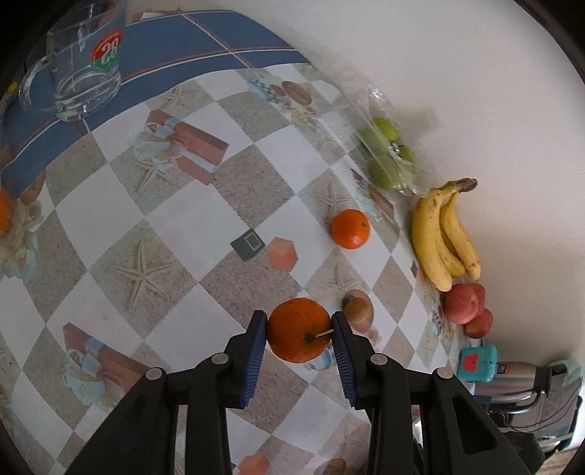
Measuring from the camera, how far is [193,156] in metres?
0.167

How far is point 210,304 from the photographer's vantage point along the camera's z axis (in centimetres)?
15.6

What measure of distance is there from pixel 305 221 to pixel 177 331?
149 millimetres

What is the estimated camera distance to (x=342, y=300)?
21.9 cm

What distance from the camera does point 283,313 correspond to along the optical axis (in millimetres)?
113

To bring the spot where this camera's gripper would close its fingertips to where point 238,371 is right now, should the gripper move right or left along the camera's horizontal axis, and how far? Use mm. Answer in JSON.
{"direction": "left", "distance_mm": 21}

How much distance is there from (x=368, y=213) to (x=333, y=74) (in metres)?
0.283

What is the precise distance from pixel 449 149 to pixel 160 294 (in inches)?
17.46

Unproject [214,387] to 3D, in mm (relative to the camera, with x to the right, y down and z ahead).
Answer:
(-26, 42, 60)

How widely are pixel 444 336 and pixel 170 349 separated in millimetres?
419

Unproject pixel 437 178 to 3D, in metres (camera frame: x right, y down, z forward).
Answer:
(0.252, -0.142, 0.327)

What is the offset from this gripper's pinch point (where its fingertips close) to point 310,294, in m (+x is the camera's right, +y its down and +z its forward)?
(0.013, -0.001, 0.071)

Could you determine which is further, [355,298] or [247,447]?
[355,298]

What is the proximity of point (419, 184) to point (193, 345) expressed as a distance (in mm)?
319

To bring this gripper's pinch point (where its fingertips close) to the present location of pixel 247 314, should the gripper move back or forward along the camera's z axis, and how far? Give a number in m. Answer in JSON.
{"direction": "forward", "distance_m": 0.039}

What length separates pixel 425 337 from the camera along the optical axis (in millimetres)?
288

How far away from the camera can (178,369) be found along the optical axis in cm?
13.2

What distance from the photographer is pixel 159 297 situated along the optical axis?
13.7 centimetres

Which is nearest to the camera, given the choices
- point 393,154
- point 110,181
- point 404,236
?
point 110,181

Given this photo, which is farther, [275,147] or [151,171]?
[275,147]

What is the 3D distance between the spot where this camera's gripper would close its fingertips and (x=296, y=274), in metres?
0.070

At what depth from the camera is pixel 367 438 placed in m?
0.203

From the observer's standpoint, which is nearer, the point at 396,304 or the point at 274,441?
the point at 274,441

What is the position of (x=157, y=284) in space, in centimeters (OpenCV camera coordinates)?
(-9.9, 1.9, 13.8)

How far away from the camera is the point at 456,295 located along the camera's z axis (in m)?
0.319

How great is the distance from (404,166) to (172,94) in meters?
0.285

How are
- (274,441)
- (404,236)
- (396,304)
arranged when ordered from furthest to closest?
(404,236)
(396,304)
(274,441)
